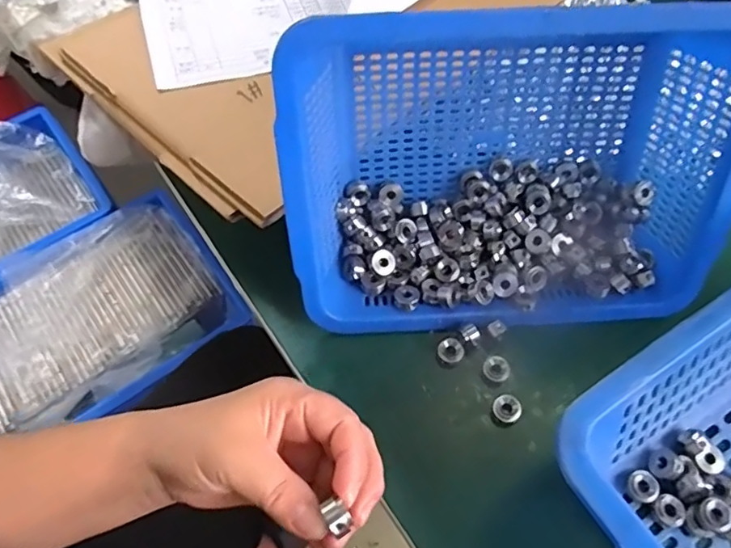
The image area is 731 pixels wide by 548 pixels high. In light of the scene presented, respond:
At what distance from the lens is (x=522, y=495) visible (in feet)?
1.281

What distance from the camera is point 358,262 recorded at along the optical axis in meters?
0.457

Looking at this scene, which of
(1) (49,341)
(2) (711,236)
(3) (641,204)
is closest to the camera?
(2) (711,236)

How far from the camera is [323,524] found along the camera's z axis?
278mm

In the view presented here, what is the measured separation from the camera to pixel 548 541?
1.222 feet

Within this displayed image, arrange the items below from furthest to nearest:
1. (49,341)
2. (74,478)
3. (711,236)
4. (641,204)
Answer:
(49,341) > (641,204) > (711,236) > (74,478)

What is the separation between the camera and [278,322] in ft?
1.497

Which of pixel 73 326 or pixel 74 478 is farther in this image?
pixel 73 326

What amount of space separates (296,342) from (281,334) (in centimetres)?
1.5

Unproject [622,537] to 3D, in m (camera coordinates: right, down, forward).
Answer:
(0.124, 0.127, 0.268)

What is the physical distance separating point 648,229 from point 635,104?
10.1cm

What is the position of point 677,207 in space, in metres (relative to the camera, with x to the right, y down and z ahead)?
(0.242, -0.052, 0.429)

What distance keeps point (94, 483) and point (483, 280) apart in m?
0.291

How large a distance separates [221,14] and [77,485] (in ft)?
1.430

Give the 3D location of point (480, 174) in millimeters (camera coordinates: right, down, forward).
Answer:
(96, -82, 467)

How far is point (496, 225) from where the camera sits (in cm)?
45.2

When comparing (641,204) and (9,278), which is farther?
(9,278)

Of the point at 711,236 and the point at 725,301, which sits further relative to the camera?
the point at 711,236

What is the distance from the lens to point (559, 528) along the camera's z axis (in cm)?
37.5

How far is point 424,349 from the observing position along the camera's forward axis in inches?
17.06

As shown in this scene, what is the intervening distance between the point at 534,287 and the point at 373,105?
0.624 ft

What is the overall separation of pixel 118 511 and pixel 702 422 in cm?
38.6

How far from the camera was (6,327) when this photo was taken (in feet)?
2.766
